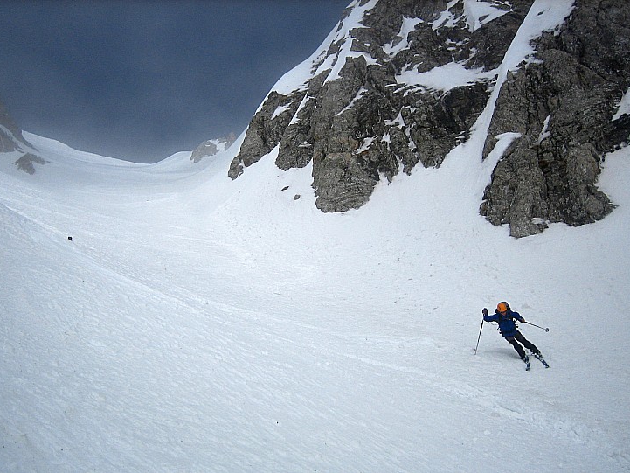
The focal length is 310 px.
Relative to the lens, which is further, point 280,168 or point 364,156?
point 280,168

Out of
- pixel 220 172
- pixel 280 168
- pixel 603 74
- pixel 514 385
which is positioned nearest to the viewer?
pixel 514 385

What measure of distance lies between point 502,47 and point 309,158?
23579mm

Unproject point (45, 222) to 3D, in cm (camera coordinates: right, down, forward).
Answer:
(-1767, -94, 2024)

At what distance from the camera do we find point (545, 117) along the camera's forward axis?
21771 mm

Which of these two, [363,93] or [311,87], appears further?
[311,87]

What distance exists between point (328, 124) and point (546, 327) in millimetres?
27945

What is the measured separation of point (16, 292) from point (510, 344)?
45.5 feet

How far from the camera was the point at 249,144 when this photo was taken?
43.9 meters

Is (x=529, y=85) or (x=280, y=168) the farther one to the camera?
(x=280, y=168)

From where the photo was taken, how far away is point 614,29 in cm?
2132

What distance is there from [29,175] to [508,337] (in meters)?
75.2

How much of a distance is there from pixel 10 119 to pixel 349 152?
9634cm

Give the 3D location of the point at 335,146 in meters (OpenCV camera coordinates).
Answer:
(2.08, -9.29, 31.59)

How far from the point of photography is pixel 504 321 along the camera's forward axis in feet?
31.9

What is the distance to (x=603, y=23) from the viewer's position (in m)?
21.8

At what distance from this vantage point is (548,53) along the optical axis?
2315 centimetres

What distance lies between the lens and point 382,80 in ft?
117

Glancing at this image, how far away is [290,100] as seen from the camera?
144 feet

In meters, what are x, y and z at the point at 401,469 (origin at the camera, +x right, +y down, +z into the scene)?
(1.43, 3.85, 5.08)

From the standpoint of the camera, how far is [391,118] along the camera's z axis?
3247 cm

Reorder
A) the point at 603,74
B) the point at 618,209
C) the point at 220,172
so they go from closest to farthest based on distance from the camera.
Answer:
the point at 618,209 < the point at 603,74 < the point at 220,172

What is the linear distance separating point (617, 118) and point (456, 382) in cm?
2150
